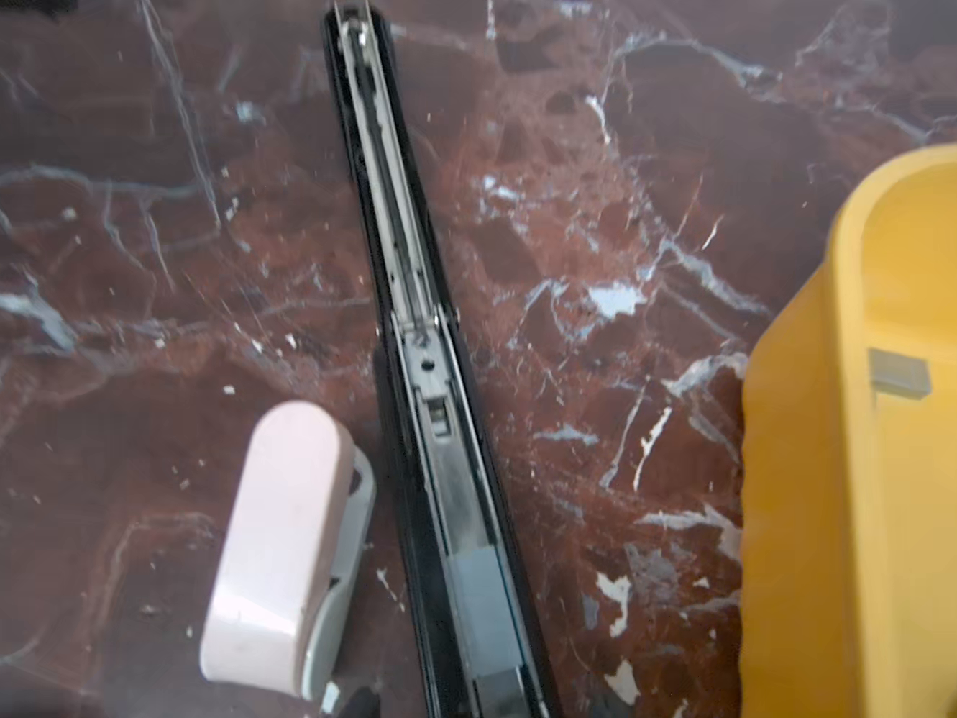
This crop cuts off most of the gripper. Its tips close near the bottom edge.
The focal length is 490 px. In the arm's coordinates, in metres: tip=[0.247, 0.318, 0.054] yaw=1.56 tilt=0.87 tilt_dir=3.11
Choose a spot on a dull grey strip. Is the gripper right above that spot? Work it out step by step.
Dull grey strip: at (482, 596)
Going straight down, the gripper lands at: (471, 703)
Error right in the picture: about 0.002 m
Error up in the picture: about 0.021 m
Picture right, in the arm's axes = (cos(yaw), sin(yaw)) = (cos(1.56), sin(1.56)) = (0.011, 1.000)
Picture up, in the arm's axes = (-sin(yaw), cos(yaw)) = (-1.000, 0.011)
Move = error right * picture right + error up * picture up = 0.002 * (0.011, 1.000) + 0.021 * (-1.000, 0.011) = (-0.021, 0.002) m
Target = tip + move = (0.247, 0.318) + (-0.021, 0.002) = (0.226, 0.320) m
Length of the move = sqrt((-0.021)^2 + 0.002^2) = 0.021 m
Lined up (within 0.02 m)? 0.021 >= 0.02, so no
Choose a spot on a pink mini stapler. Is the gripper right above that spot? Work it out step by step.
Pink mini stapler: at (277, 543)
Going straight down, the gripper lands at: (471, 703)
Error right in the picture: about -0.045 m
Error up in the picture: about 0.032 m
Picture right, in the arm's axes = (cos(yaw), sin(yaw)) = (cos(1.56), sin(1.56)) = (0.011, 1.000)
Picture up, in the arm's axes = (-sin(yaw), cos(yaw)) = (-1.000, 0.011)
Move = error right * picture right + error up * picture up = -0.045 * (0.011, 1.000) + 0.032 * (-1.000, 0.011) = (-0.032, -0.045) m
Target = tip + move = (0.247, 0.318) + (-0.032, -0.045) = (0.215, 0.273) m
Length of the move = sqrt((-0.032)^2 + (-0.045)^2) = 0.055 m
Lined up (within 0.02 m)? 0.055 >= 0.02, so no
